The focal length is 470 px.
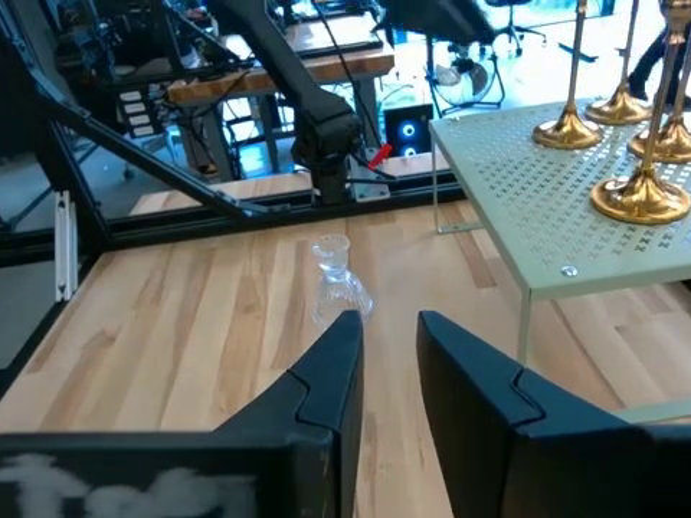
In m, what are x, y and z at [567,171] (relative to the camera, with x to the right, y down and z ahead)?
(0.194, -0.076, 0.403)

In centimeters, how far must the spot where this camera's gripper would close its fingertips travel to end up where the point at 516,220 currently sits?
27.4

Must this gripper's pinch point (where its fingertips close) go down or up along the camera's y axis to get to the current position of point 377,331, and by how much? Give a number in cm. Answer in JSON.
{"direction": "down", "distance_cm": 5.8}

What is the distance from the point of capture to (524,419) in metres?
0.060

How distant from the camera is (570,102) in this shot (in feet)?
1.497

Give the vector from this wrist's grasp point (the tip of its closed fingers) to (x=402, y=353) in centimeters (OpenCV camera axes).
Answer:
(4.4, 7.5, 35.3)

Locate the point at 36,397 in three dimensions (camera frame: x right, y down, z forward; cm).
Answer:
(-31.8, 14.3, 48.4)

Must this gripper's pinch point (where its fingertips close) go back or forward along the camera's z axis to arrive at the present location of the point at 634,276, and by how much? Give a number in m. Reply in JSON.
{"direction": "forward", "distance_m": 0.178}

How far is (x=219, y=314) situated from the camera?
1.822 ft

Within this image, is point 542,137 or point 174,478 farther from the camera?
point 542,137

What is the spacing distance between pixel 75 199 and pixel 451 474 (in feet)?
2.330

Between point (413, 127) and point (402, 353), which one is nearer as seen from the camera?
point (402, 353)

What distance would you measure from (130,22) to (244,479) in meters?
2.055

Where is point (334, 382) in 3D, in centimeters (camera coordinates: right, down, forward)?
(-0.2, 1.8, 7.1)

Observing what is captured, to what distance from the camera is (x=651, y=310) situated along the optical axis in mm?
458

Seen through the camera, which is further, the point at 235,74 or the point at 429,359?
the point at 235,74

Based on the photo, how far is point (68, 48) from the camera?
149.0 centimetres

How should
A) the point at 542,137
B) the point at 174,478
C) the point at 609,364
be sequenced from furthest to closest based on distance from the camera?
the point at 542,137 → the point at 609,364 → the point at 174,478

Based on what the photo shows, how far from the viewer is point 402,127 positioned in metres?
2.230

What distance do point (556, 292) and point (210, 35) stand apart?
1698 mm

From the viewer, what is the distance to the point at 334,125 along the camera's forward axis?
62.4 centimetres

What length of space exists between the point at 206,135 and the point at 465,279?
1.530 metres

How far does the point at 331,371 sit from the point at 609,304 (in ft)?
1.592

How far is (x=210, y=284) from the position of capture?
1.996 ft

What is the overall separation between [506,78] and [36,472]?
386.3 cm

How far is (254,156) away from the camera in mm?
2642

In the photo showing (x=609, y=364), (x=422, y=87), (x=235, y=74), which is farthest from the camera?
(x=422, y=87)
